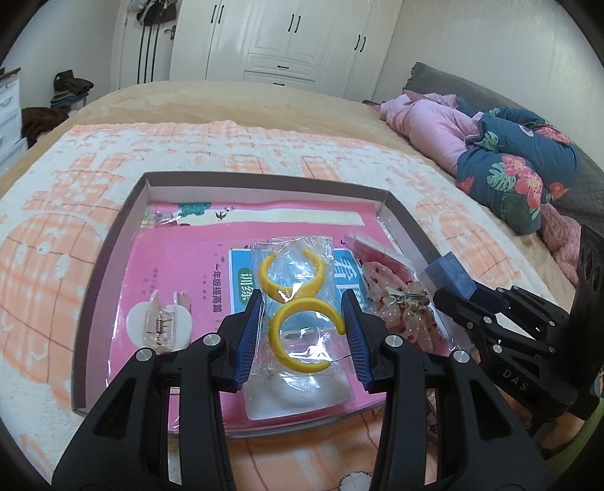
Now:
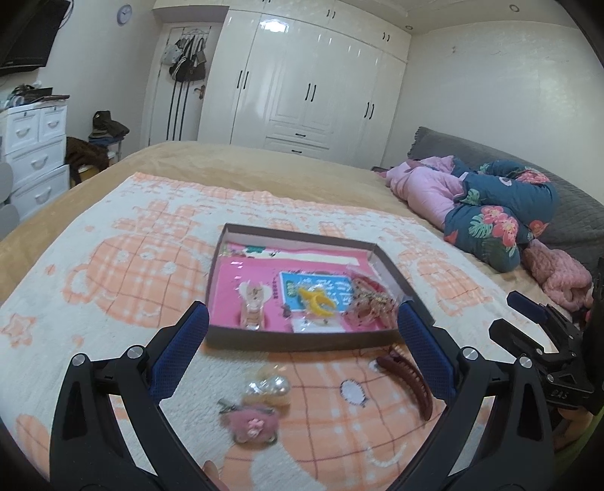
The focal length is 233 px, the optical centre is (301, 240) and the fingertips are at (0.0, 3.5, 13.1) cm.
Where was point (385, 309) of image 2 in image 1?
[425, 324]
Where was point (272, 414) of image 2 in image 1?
out of view
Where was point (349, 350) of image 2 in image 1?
[357, 415]
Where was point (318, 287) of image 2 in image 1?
[297, 276]
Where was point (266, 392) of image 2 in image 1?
out of view
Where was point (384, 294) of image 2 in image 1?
[415, 288]
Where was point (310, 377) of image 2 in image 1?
[283, 478]
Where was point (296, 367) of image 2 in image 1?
[258, 463]
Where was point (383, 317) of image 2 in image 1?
[423, 341]
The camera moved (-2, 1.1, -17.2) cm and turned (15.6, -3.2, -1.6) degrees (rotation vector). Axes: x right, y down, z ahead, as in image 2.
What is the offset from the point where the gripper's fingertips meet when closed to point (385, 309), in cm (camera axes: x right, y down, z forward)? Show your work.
Same point in image 1: (425, 324)
Lens distortion: large, but it mostly cancels out here
With the camera's turn undone = (425, 324) rotated by (-15.6, 3.2, 1.6) degrees = (460, 415)
Shift in y = 415 - 309 = 106 px
Pixels from centre = 415 - 240 = 175 px
Depth = (focal length * move down - pixels from centre * move ahead) / shift = (233 * 1.1 - 175 * (-17.2)) / 106 = (256.3 - (-3010)) / 106 = 3266.3 / 106 = 30.8 cm
Right of the camera: about 11.9 cm
Down from the camera: about 9.8 cm
From the fingertips = (right, down, depth) - fingertips = (11.9, 9.8, 30.8) - (0.0, 3.5, 13.1) = (11.9, 6.3, 17.7) cm
Would closing now pinch that exact spot? no
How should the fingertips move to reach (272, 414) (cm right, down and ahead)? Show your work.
Same point in image 1: out of view, so can't triangulate
Depth by eye: about 14.6 cm
Right of the camera: about -2.3 cm
Down from the camera: about 13.7 cm
From the fingertips = (right, down, depth) - fingertips = (-2.3, 13.7, 14.6) - (0.0, 3.5, 13.1) = (-2.3, 10.2, 1.5) cm
Would closing now pinch that exact spot? no
